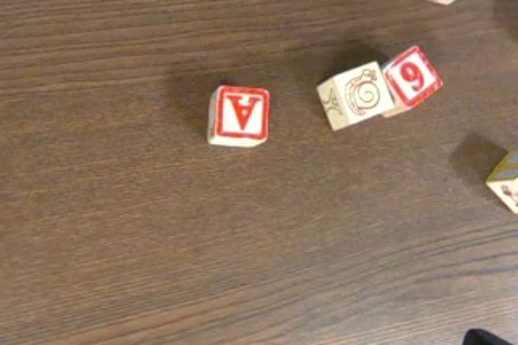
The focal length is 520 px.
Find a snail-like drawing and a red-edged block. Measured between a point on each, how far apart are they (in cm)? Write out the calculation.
Snail-like drawing: pixel (361, 90), depth ≈ 30.7 cm
Red-edged block: pixel (241, 105), depth ≈ 29.5 cm
Gap in the image plane ≈ 7.3 cm
Depth gap = 30.7 − 29.5 = 1.2 cm
Straight-line distance = √(gap in the image plane² + depth gap²) = √(7.3² + 1.2²) = 7.4 cm
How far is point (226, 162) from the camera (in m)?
0.324
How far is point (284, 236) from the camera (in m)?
0.327
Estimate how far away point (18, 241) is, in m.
0.302
